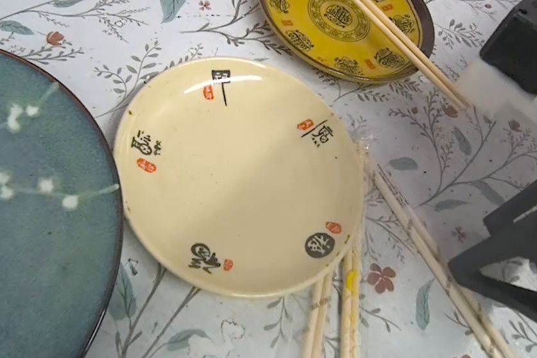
Query: From this photo, how wide is the yellow plate at column 235, row 152 (cm)? Answer in a sentence.
Result: The true width of the yellow plate at column 235, row 152 is 14.8 cm.
Query: what depth is the yellow plate at column 235, row 152 at
I need it in cm. Answer in a sentence.
Result: Along the camera's viewing axis, the yellow plate at column 235, row 152 is 26.9 cm out.
